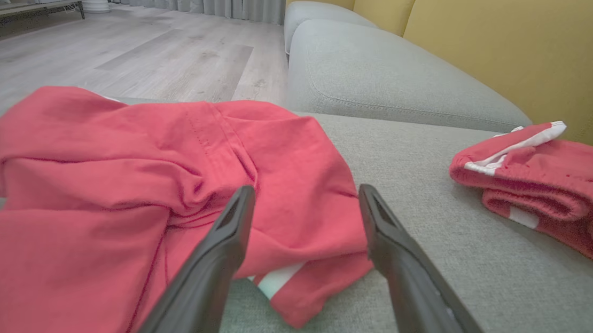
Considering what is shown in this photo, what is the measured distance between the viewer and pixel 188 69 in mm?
1491

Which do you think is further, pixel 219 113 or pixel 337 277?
pixel 219 113

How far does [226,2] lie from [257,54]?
162.5 cm

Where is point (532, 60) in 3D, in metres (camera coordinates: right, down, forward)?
(0.632, -0.285, 0.660)

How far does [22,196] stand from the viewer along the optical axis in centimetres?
11.0

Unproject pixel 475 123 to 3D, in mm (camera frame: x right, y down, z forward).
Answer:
(382, -92, 539)

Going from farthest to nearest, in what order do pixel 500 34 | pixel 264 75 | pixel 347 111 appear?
pixel 264 75 > pixel 500 34 > pixel 347 111

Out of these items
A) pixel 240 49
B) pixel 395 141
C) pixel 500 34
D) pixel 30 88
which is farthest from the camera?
pixel 240 49

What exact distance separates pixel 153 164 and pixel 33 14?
306.3 cm

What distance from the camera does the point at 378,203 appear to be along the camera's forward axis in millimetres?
93

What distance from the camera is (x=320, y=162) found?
15.6 centimetres

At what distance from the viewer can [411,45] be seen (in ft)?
3.370

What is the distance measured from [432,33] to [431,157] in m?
1.155

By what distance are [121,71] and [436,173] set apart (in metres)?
1.589

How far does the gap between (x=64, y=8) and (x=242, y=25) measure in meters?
1.568

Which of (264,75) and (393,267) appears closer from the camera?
(393,267)

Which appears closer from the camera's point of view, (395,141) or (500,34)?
(395,141)

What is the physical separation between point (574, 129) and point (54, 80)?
72.90 inches

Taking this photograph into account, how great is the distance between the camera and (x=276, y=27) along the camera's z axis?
2978 millimetres

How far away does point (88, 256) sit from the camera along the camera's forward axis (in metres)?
0.103

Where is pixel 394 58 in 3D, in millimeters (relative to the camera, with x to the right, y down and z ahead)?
(271, -298, 713)

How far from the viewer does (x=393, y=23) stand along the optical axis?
1.509 metres

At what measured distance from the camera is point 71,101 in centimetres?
15.9
